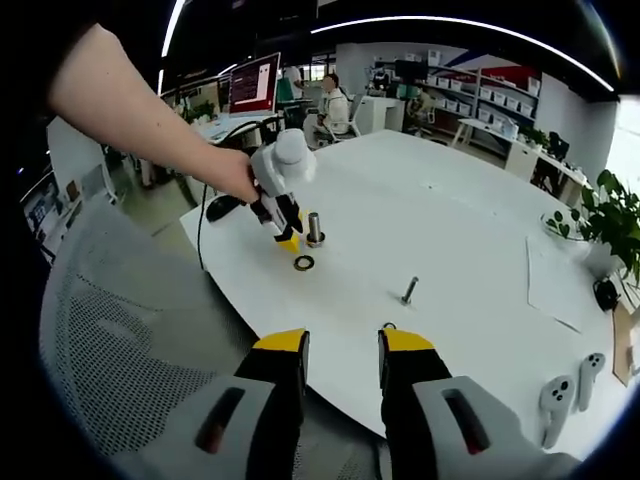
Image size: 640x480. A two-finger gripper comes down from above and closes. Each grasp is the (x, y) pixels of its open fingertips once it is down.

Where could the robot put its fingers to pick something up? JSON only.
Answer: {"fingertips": [[297, 232], [331, 226]]}

